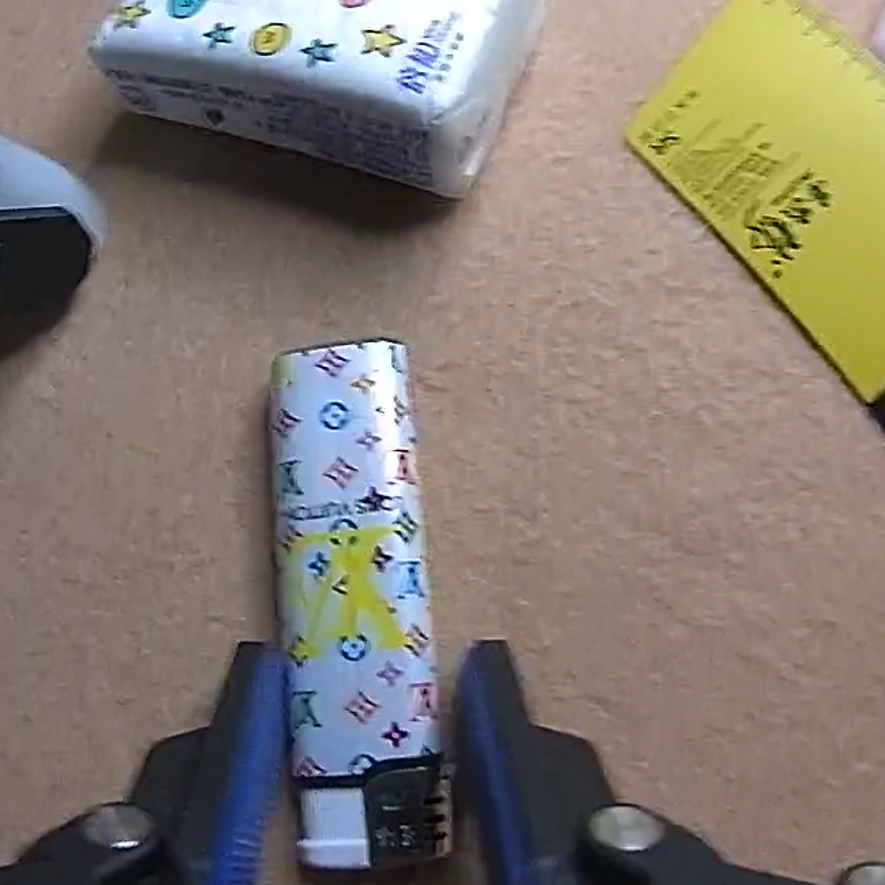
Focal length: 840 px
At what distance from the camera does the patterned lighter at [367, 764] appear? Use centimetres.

11.7cm

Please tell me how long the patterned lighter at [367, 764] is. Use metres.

0.081m

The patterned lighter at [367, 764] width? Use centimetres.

2.2cm

